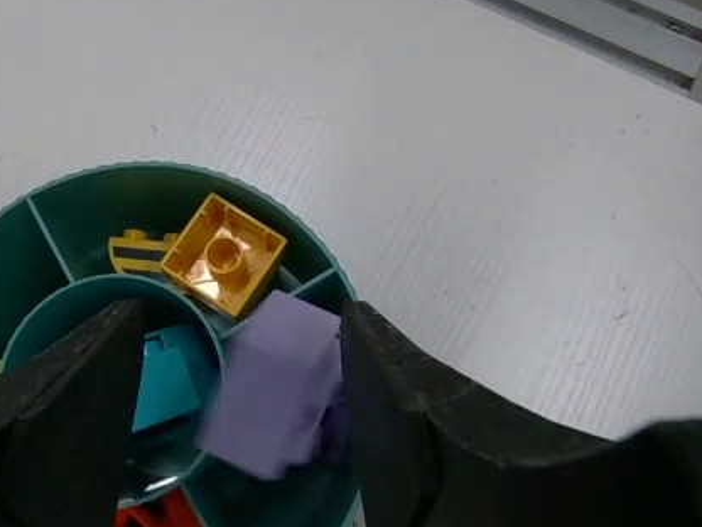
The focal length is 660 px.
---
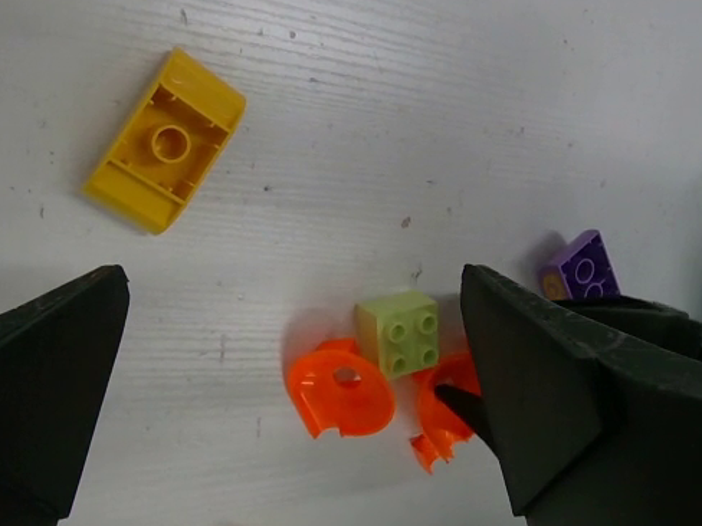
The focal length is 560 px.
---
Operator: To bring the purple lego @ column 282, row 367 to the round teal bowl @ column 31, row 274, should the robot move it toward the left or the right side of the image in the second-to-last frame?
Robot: left
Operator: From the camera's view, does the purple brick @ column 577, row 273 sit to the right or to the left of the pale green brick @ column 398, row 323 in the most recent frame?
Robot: right
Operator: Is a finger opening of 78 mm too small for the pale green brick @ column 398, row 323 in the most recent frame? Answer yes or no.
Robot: no
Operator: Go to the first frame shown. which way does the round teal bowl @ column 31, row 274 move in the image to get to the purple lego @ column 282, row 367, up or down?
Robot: down
